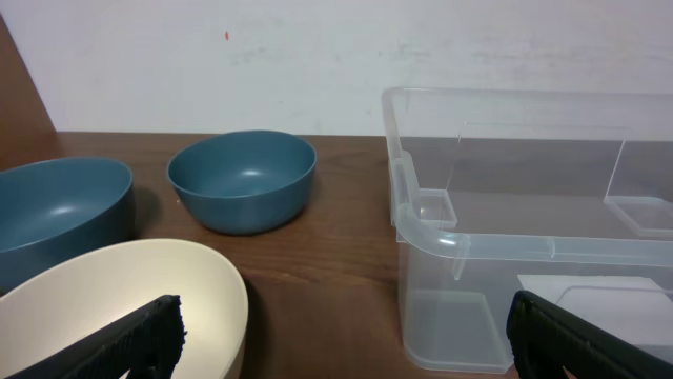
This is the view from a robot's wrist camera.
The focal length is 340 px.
<question>For this image, determine the depth of point (136, 78).</question>
<answer>57.6 cm.</answer>
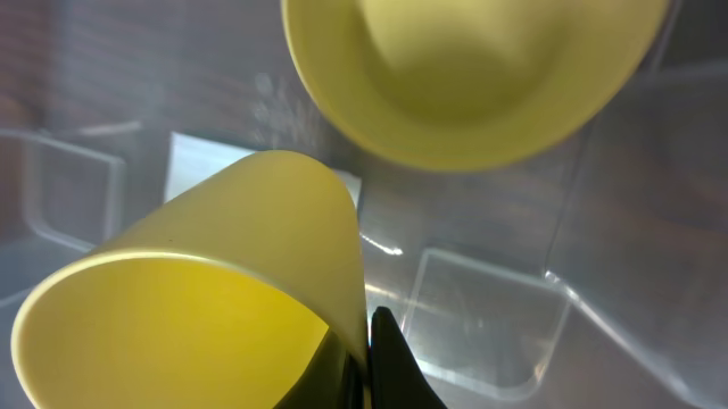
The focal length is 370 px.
<question>For this image, determine the depth of point (382, 355).</question>
<answer>7.1 cm.</answer>
